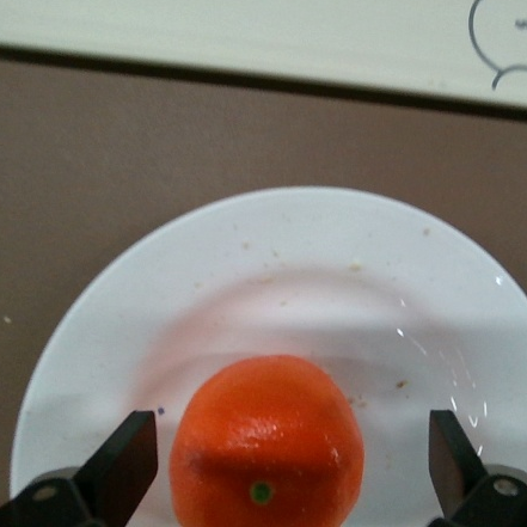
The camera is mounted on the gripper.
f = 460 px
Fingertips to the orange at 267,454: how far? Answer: Distance is 15 mm.
